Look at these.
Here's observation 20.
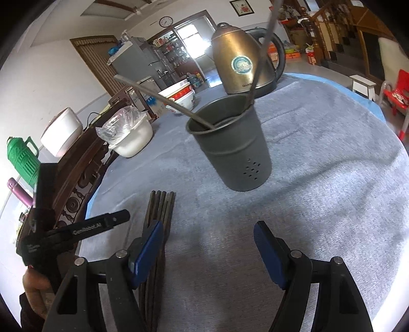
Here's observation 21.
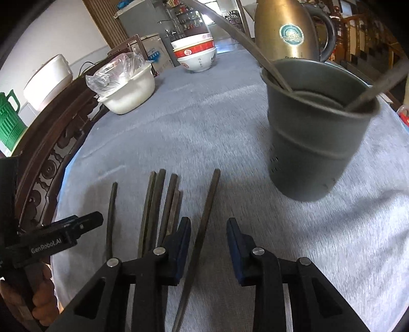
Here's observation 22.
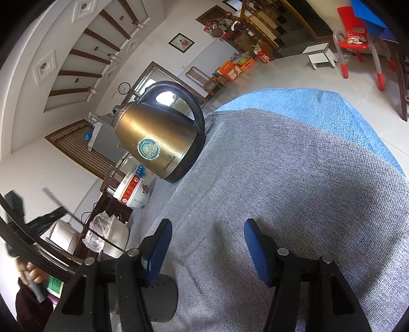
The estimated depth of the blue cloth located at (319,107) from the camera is 11.3 centimetres.
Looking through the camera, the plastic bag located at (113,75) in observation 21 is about 26.8 centimetres away.
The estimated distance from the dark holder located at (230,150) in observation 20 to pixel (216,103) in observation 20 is 7.8 centimetres.
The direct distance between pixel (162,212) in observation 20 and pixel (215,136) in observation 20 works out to 16.1 centimetres.
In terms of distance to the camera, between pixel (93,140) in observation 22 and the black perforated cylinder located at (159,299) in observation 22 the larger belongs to pixel (93,140) in observation 22.
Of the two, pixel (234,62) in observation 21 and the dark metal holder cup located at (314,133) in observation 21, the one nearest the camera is the dark metal holder cup located at (314,133) in observation 21.
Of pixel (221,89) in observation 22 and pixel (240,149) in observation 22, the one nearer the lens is pixel (240,149) in observation 22.
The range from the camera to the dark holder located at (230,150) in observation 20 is 15.1 centimetres.
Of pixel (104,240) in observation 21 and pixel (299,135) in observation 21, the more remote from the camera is pixel (104,240) in observation 21.
